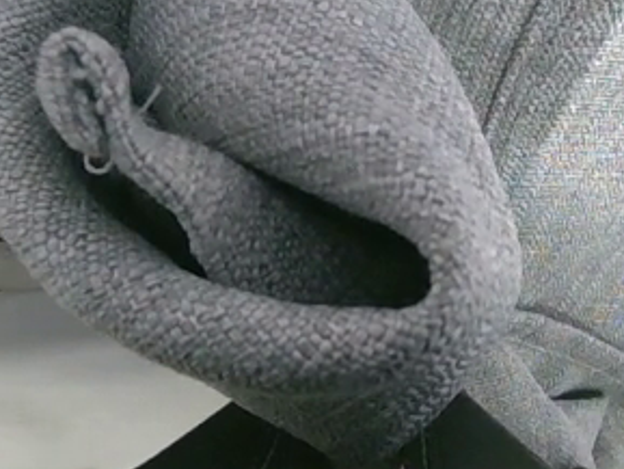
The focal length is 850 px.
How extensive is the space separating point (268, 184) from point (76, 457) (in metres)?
0.089

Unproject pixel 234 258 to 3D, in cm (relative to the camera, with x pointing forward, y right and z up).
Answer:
(9.0, -0.8, -0.2)

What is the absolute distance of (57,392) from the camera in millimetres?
144

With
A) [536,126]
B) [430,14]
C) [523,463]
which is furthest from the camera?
[536,126]

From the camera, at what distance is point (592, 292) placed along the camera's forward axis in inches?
7.65

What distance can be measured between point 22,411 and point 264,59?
0.278ft

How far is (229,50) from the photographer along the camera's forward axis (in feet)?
0.291

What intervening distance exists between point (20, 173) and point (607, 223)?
12.6 cm

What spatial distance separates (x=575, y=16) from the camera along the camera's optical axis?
13.0 cm

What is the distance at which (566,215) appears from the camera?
0.166 m

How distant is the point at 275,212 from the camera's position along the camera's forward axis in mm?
92

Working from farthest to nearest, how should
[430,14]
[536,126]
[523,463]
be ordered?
[536,126]
[430,14]
[523,463]

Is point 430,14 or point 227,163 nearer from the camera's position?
point 227,163

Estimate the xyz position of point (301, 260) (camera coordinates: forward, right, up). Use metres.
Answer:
(0.092, -0.001, -0.003)

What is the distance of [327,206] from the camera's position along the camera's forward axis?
0.094m

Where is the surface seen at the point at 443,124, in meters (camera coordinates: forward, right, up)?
(0.089, 0.014, 0.012)

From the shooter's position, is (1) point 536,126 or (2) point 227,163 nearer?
(2) point 227,163

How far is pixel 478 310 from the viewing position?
0.282 ft

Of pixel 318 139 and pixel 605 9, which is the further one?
pixel 605 9

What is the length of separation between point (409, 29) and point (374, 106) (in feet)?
0.048

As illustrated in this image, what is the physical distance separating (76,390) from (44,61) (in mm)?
72

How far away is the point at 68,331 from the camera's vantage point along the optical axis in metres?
0.136
